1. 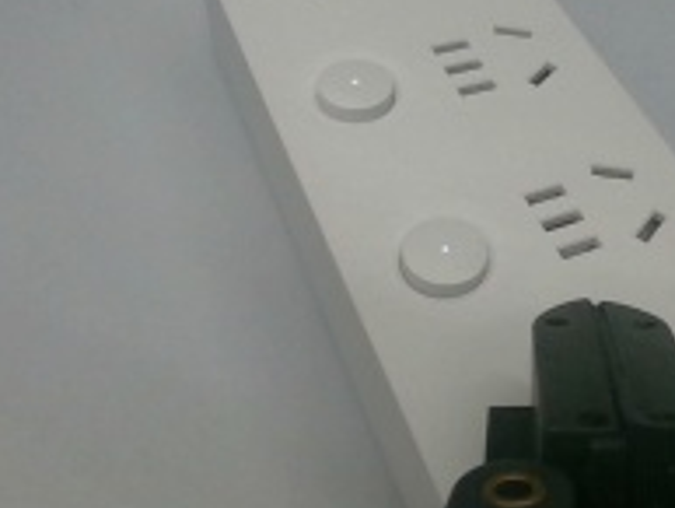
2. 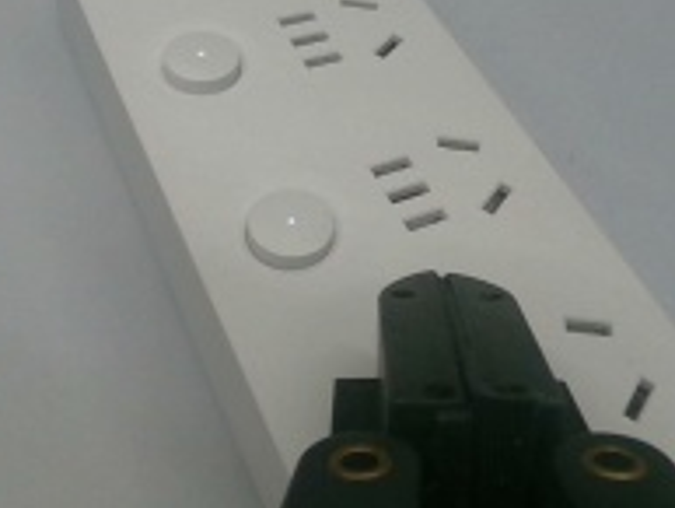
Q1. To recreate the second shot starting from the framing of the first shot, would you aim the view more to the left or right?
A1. Right.

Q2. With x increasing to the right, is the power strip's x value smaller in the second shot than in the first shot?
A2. Yes.

